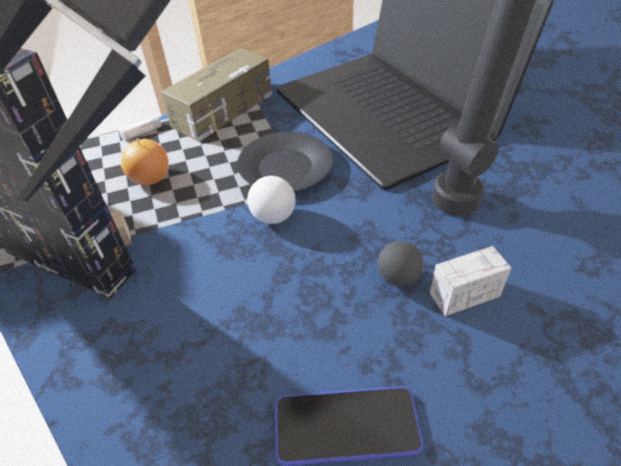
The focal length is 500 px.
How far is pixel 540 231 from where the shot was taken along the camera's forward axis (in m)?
0.695

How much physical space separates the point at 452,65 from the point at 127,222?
0.596 metres

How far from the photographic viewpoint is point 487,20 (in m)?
0.780

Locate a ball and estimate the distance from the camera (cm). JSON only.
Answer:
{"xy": [271, 199], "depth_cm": 67.5}

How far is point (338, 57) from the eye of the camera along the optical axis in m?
1.054

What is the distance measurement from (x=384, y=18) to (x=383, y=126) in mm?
266

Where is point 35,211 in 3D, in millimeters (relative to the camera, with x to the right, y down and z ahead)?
(-307, -24, 559)

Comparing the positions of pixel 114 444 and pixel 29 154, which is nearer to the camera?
pixel 29 154

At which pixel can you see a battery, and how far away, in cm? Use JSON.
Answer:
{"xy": [140, 127], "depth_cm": 87.3}

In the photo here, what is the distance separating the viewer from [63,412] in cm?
53.8

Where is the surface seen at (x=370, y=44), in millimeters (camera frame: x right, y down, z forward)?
(131, -409, 1089)

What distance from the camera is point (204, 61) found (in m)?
1.766

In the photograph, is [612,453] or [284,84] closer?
[612,453]

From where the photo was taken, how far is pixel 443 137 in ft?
2.199

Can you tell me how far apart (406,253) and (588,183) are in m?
0.357

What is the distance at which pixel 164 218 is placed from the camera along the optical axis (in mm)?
738

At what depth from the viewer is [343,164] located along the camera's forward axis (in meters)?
0.810

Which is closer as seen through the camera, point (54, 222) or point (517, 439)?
point (517, 439)

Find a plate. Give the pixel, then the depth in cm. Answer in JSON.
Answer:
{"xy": [286, 159], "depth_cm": 81.7}

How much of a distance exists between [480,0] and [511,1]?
28.6 cm
